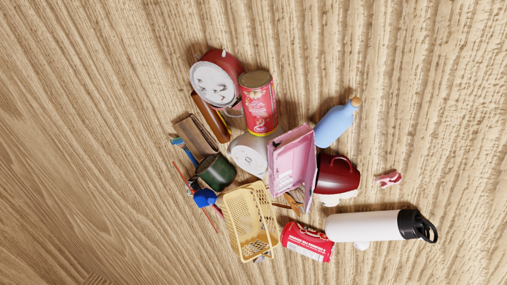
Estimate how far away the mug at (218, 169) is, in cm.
97.8
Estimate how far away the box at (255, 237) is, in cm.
113.2
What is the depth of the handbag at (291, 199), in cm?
96.4
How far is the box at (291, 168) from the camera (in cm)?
75.1
